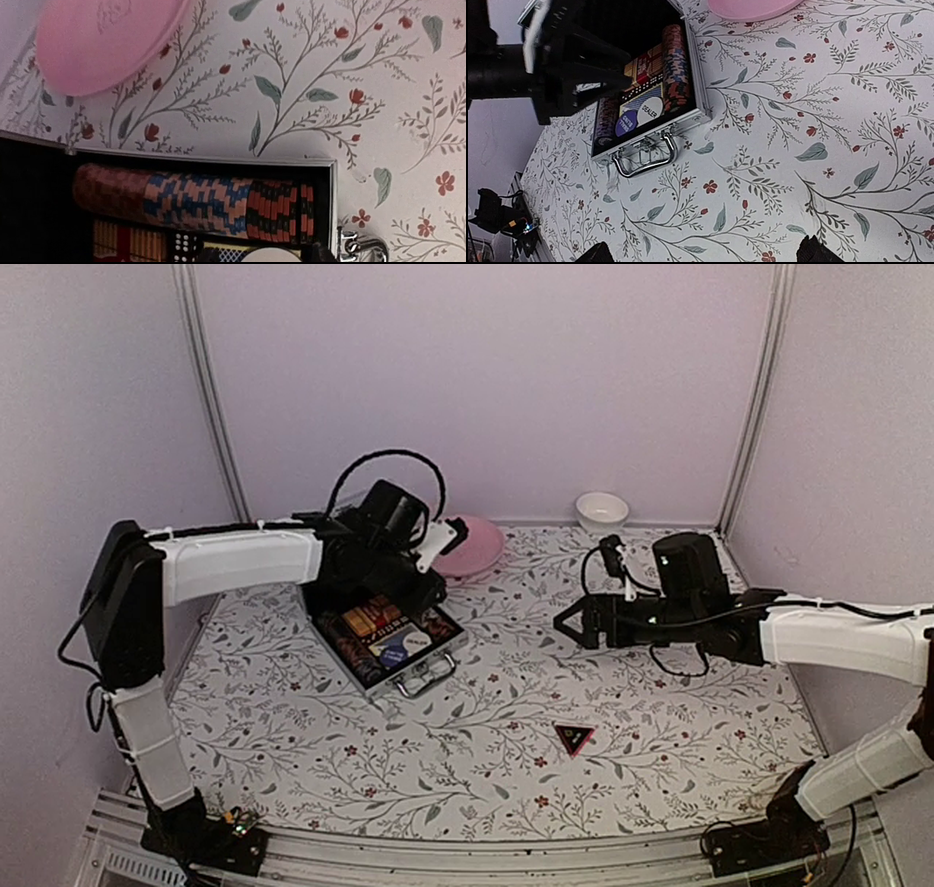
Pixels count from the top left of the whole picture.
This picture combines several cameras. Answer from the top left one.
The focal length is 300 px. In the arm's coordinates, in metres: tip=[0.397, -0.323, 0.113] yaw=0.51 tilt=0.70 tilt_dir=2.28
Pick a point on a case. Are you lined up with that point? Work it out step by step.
Case: pixel (333, 192)
Spot straight below the gripper: (286, 229)
Gap right in the image ≈ 0.027 m
Gap up in the image ≈ 0.020 m
Image right, in the arm's axes = (cos(yaw), sin(yaw)) = (cos(0.51), sin(0.51)) = (0.873, 0.488)
Image up, in the arm's axes = (-sin(yaw), cos(yaw)) = (-0.488, 0.873)
Move = gap right × image right + gap up × image up = 0.027 × (0.873, 0.488) + 0.020 × (-0.488, 0.873) = (0.014, 0.031) m
Goal = tip + move = (0.397, -0.323) + (0.014, 0.031) = (0.411, -0.292) m
Length of the move = √(0.014² + 0.031²) = 0.034 m
Lined up (within 0.02 m)? 0.034 ≥ 0.02, so no
